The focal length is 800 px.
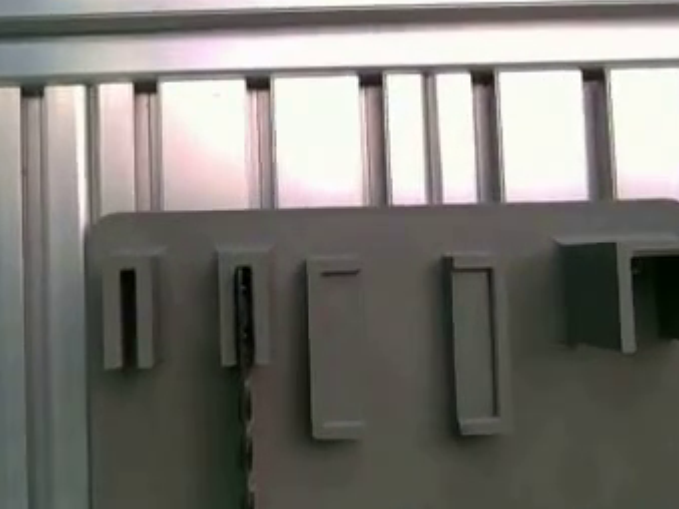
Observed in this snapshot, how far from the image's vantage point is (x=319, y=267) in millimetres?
261

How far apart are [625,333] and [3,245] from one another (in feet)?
0.66

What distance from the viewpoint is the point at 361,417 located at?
0.26 m

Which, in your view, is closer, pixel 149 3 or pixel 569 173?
pixel 149 3

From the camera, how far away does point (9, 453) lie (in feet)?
0.86

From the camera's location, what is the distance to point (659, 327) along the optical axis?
286 millimetres

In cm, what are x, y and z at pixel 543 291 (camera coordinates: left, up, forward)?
(-6.9, -1.2, 28.2)

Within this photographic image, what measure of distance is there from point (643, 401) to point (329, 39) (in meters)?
0.17

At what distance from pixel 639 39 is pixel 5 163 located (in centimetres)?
23.0

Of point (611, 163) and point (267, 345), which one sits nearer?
point (267, 345)

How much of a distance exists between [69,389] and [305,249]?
0.309 feet

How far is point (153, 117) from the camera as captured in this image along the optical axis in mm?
274

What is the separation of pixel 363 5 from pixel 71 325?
0.15 meters

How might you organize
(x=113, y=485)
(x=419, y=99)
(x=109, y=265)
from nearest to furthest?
(x=109, y=265) → (x=113, y=485) → (x=419, y=99)

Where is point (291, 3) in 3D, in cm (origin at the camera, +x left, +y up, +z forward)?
(1.7, 8.8, 27.6)

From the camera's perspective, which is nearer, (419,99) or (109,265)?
(109,265)

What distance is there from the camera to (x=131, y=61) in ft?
0.88

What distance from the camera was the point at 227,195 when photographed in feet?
0.90

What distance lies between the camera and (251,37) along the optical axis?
0.28 meters

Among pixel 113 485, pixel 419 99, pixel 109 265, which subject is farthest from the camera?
pixel 419 99

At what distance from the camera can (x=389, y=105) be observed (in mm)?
282

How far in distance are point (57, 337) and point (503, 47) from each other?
18.7 cm

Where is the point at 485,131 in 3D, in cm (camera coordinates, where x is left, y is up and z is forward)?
(-5.1, 4.4, 29.0)
